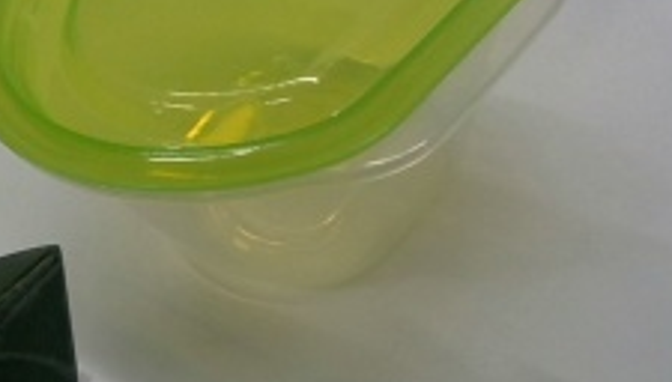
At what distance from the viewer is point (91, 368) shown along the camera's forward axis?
146mm

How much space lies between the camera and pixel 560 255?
14.2 cm

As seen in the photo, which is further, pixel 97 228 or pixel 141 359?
pixel 97 228

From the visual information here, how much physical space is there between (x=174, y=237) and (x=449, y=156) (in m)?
0.072

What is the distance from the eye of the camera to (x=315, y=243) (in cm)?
15.4

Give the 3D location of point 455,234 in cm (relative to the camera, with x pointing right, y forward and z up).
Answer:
(2.7, 15.0, -1.0)

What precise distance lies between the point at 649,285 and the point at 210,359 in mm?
95

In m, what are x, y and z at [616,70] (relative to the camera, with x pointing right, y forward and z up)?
(0.072, 0.170, 0.031)

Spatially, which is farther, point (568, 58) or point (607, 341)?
point (568, 58)

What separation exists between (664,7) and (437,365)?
4.69 inches

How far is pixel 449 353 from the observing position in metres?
0.134

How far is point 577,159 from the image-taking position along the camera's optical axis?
0.511ft

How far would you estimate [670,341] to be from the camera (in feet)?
0.418

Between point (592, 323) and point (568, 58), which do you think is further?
point (568, 58)

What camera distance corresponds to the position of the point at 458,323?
137 mm

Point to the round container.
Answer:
(267, 67)

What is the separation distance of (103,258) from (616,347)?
0.122 metres

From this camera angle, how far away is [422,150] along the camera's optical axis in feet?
0.520
